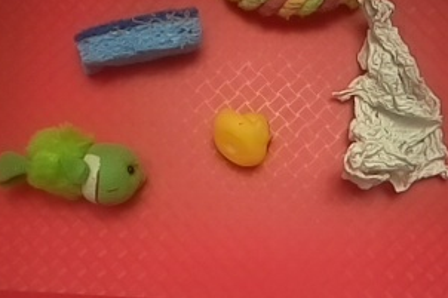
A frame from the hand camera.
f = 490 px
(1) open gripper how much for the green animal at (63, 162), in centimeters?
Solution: Approximately 3.5 centimeters
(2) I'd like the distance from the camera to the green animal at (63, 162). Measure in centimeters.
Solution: Approximately 24.9 centimeters
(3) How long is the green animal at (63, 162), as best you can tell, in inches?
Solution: Approximately 2.4 inches
